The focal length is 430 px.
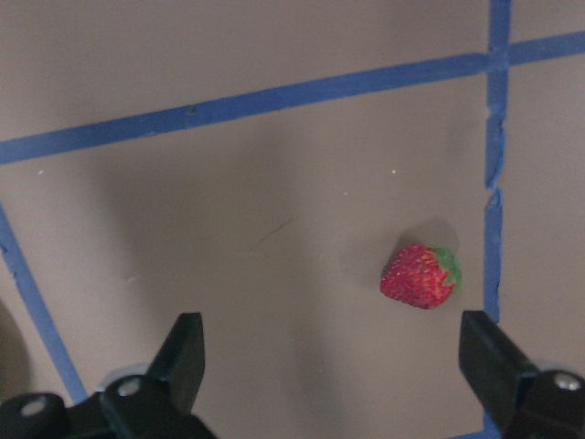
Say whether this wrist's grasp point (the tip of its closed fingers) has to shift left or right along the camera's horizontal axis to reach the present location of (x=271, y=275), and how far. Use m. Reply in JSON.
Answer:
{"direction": "left", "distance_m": 0.026}

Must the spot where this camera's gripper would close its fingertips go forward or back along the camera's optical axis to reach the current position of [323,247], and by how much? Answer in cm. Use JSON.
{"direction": "forward", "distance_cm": 6.0}

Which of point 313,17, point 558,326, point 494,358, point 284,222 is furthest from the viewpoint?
point 558,326

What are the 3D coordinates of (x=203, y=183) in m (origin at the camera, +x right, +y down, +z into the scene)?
(-0.045, -0.016, 0.201)

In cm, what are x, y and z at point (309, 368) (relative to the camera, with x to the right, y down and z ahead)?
(0.5, 8.6, 24.6)

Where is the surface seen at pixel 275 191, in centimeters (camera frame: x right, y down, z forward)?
(-1.2, -1.3, 20.6)

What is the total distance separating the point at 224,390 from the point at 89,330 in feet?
0.269

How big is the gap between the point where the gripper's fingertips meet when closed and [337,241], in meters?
0.065

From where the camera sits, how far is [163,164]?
0.645 feet

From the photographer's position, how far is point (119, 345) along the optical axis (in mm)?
230

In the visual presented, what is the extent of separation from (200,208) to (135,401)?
0.121 metres

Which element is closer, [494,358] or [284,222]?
[494,358]

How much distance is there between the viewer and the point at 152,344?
0.232 metres

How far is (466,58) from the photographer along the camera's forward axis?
0.623ft

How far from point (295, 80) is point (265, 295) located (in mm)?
110

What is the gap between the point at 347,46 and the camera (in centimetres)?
18.4

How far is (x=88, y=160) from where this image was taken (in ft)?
0.635

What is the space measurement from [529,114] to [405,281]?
9.9 cm

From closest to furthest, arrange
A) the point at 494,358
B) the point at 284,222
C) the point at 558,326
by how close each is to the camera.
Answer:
the point at 494,358 < the point at 284,222 < the point at 558,326

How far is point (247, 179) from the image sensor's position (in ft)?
0.664

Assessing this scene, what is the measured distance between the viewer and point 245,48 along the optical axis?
0.181m

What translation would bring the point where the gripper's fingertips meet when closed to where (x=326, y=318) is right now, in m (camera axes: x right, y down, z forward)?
(0.003, 0.017, 0.076)

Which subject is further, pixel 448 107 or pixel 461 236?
pixel 461 236

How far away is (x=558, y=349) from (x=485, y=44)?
18.7 centimetres

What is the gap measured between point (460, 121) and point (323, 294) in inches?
4.34

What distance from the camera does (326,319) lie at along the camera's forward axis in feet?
0.771

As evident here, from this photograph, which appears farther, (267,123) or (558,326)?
(558,326)
